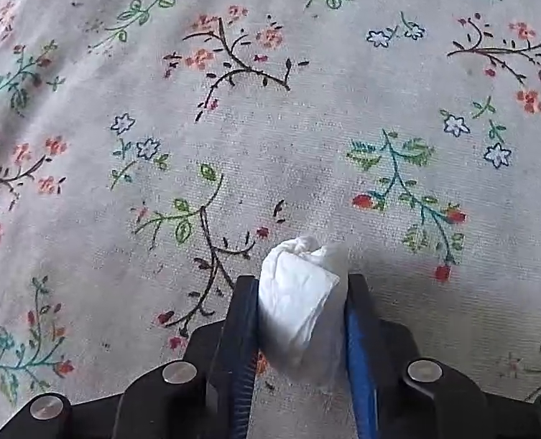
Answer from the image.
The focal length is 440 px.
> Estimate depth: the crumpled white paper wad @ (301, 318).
10.6 cm
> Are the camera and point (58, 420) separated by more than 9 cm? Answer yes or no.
No
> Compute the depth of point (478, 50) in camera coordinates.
14.8 cm
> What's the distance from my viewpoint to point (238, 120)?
15.4 cm
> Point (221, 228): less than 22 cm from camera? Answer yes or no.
Yes
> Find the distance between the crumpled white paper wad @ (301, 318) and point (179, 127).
8.7 cm
